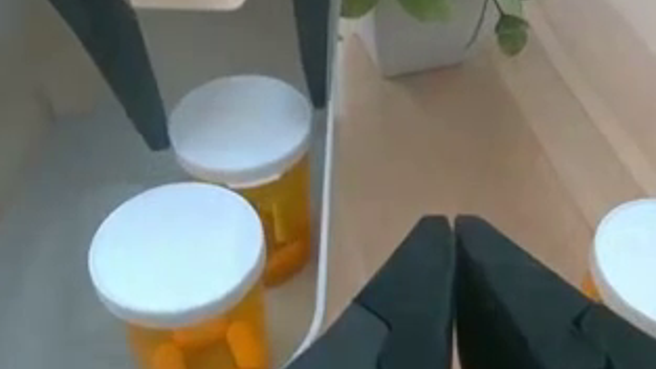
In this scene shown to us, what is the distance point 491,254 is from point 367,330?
0.025 m

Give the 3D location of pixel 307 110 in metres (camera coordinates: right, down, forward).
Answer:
(-0.007, -0.025, 0.228)

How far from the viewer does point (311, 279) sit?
0.265 meters

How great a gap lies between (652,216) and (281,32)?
17.8 cm

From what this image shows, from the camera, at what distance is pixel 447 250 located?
0.090 meters

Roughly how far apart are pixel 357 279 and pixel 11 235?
5.42 inches

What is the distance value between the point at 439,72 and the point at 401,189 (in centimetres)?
8.9

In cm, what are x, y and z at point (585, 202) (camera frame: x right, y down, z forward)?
(11.4, 0.8, 29.4)

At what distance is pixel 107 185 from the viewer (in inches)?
11.91

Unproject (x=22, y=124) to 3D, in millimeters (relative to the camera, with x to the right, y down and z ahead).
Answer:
(-130, -26, 303)

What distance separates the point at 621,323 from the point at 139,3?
1.272 ft

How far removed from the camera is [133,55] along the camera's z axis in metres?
0.224

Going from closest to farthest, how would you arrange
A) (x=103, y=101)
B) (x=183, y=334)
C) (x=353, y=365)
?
1. (x=353, y=365)
2. (x=183, y=334)
3. (x=103, y=101)

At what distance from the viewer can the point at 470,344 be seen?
3.61 inches

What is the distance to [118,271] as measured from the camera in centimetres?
18.8

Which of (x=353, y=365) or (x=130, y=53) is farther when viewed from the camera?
(x=130, y=53)

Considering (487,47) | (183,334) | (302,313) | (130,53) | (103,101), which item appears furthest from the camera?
(487,47)

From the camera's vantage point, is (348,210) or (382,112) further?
(382,112)

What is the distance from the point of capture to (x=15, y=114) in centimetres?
29.9

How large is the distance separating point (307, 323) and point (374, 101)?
0.133m

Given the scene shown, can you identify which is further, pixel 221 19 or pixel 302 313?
pixel 221 19

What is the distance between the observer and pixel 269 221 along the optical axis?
0.227 meters

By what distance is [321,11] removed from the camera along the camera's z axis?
0.737 feet
